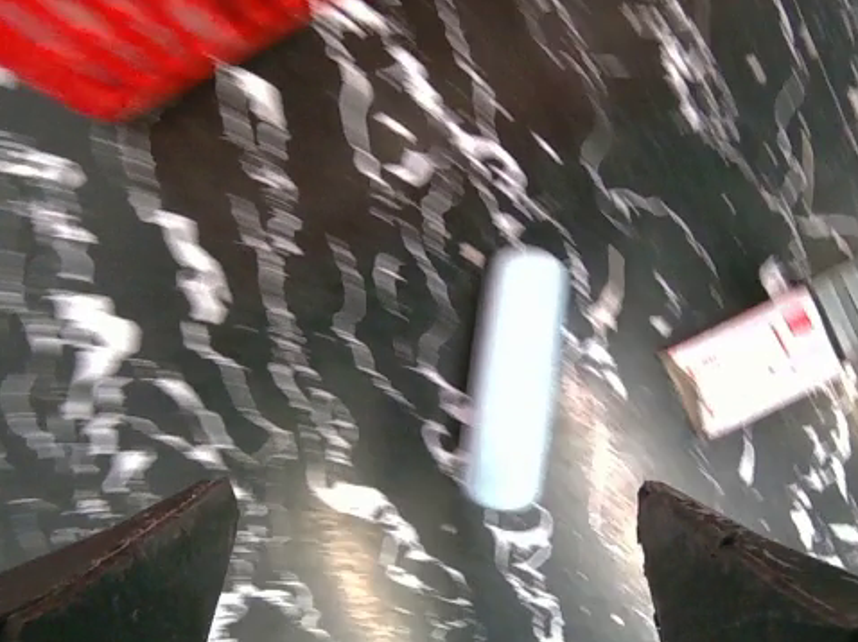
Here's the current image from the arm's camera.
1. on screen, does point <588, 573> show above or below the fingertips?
Point <588, 573> appears below the fingertips in the camera image.
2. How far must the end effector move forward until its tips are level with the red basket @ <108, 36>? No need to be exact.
18 cm more.
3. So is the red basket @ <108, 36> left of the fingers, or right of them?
Easy: left.
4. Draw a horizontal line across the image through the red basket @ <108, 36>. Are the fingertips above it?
No.
